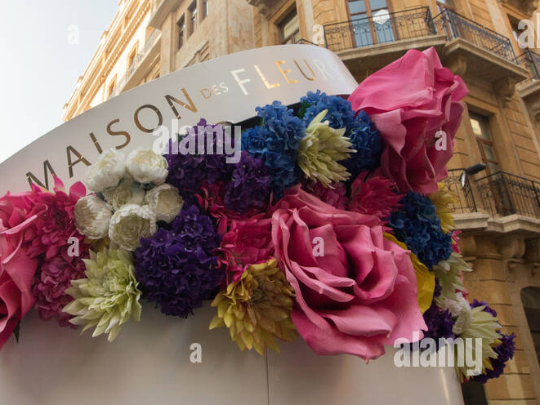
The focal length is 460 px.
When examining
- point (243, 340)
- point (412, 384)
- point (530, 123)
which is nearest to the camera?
point (243, 340)

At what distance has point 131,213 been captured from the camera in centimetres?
105

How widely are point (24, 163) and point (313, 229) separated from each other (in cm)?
82

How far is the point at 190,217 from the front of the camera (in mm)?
1092

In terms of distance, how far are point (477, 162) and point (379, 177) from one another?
36.1 ft

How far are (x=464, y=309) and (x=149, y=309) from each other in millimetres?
1005

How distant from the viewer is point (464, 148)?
36.4 feet

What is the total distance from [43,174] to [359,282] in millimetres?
873

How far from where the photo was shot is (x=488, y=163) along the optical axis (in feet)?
38.7

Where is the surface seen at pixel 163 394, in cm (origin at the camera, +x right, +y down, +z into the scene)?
(-23, 41, 100)

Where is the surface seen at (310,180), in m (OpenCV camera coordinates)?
(0.09, -0.06, 1.21)

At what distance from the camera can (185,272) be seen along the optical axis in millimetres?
1001

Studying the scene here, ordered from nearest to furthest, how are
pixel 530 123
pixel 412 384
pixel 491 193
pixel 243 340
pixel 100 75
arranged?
pixel 243 340, pixel 412 384, pixel 491 193, pixel 530 123, pixel 100 75

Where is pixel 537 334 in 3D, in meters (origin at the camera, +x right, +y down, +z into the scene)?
(5.35, 2.67, 10.69)

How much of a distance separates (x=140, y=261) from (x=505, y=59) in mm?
13252

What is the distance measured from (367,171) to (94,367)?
0.86 meters

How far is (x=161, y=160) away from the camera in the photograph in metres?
1.11

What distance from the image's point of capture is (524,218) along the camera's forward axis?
1013cm

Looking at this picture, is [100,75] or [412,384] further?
[100,75]

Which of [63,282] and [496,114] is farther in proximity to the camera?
[496,114]

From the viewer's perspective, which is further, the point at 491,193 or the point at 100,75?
the point at 100,75

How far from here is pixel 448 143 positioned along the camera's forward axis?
1.37m

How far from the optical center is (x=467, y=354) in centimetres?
159
